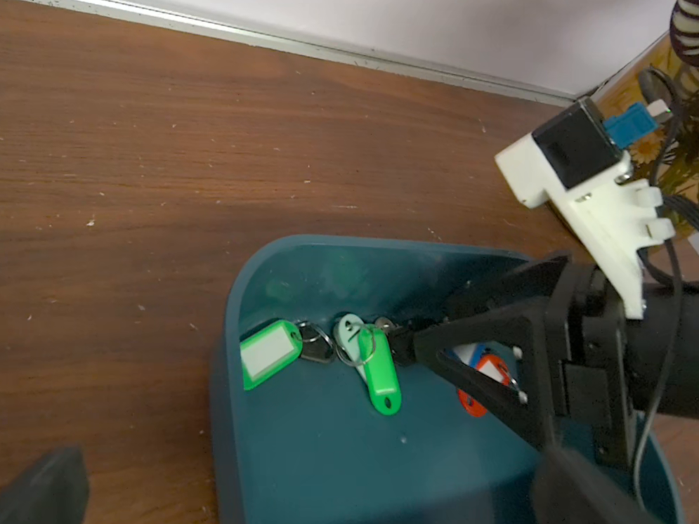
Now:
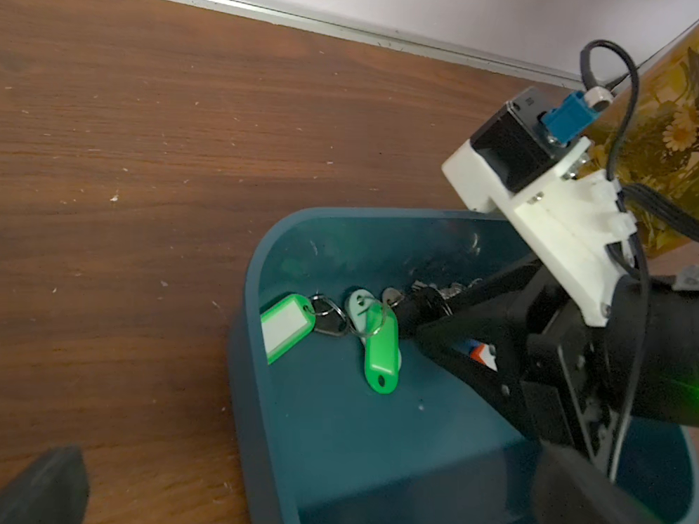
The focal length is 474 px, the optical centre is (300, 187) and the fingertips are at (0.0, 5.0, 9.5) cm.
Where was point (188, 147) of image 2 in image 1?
[165, 170]
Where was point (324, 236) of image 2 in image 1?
[311, 262]
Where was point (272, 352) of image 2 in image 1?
[254, 377]
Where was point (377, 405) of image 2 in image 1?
[361, 435]
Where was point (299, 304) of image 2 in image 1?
[286, 331]
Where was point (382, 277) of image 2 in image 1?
[371, 304]
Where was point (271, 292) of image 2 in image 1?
[256, 318]
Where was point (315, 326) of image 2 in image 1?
[302, 353]
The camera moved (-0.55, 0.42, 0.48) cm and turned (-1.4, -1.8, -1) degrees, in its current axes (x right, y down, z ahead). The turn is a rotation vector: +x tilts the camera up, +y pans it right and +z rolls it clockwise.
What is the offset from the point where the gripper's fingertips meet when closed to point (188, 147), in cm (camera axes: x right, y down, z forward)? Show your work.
Match in image 1: (165, 170)
Lens distortion: small
With the camera's turn undone = (165, 170) rotated by (1.4, 1.8, 1) degrees = (181, 156)
Disparity in y = 156 - 147 = 9 px, too small to triangulate
Depth ~ 30.3 cm
Right of the camera ~ -7.2 cm
Down from the camera ~ -2.4 cm
Offset = (right, down, depth) - fingertips = (-7.2, -2.4, 30.3) - (0.0, 5.0, 9.5) = (-7.2, -7.4, 20.8) cm
Between the fingers? no
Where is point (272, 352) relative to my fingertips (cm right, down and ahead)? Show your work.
Match in image 1: (254, 377)
Lens distortion: small, but non-square pixels can throw off triangulation
Depth ~ 24.3 cm
Right of the camera ~ -1.5 cm
Down from the camera ~ 7.9 cm
Offset = (right, down, depth) - fingertips = (-1.5, 7.9, 24.3) - (0.0, 5.0, 9.5) = (-1.5, 2.9, 14.8) cm
Between the fingers? no
